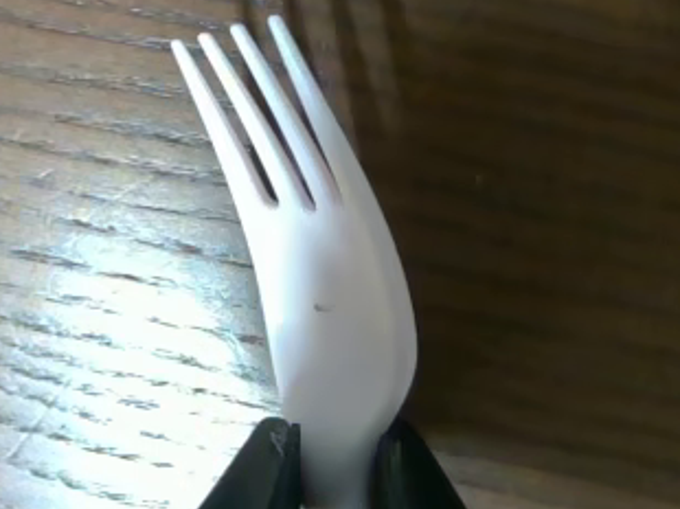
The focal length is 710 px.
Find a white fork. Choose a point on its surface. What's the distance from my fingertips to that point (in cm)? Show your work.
Where the fingertips would meet: at (327, 478), depth ≈ 9.5 cm
White fork: at (338, 310), depth ≈ 10.0 cm
Ahead = object depth - fingertip depth = 10.0 - 9.5 = 0.5 cm
Right of the fingertips ≈ 0.2 cm
Down from the fingertips ≈ -2.2 cm
Distance = sqrt(ahead^2 + right^2 + down^2) = sqrt(0.5^2 + 0.2^2 + (-2.2)^2) = 2.3 cm
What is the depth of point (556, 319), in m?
0.099
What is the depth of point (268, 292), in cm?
10.0
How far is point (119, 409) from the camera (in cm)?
11.0
